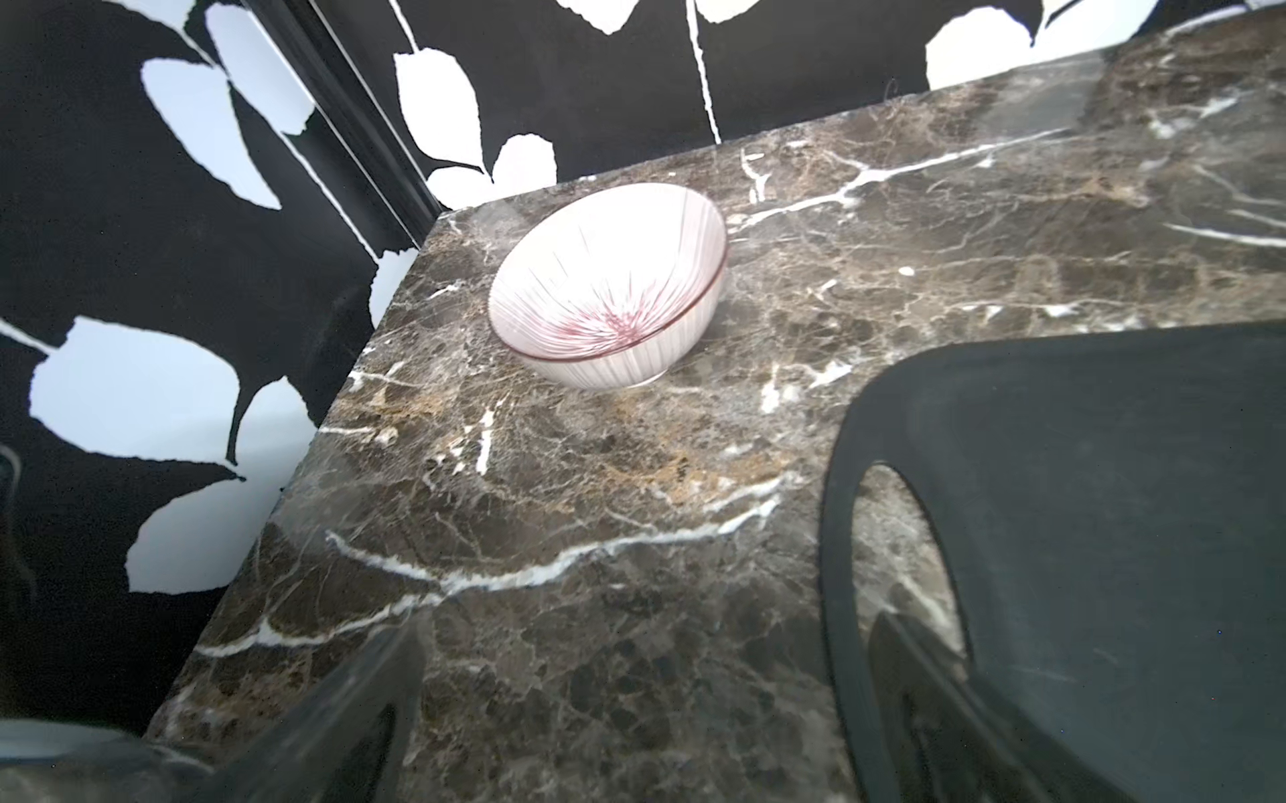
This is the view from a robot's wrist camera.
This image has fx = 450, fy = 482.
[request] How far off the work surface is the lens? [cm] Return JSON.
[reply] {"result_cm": 17.5}
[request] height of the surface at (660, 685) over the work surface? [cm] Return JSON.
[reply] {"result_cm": 0.0}
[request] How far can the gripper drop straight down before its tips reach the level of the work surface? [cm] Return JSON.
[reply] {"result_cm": 7.3}
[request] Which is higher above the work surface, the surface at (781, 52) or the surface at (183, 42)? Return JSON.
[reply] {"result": "surface at (183, 42)"}
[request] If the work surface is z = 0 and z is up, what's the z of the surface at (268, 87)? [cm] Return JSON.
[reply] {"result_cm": 13.0}
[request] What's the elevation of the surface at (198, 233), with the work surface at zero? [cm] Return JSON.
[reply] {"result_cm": 9.7}
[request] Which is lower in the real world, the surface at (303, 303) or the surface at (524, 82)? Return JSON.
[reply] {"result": "surface at (303, 303)"}
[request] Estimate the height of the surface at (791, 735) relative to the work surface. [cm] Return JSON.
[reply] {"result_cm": 0.0}
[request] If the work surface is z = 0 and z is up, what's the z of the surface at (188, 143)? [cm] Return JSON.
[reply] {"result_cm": 13.1}
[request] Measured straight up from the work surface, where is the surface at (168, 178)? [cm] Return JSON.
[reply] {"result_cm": 12.4}
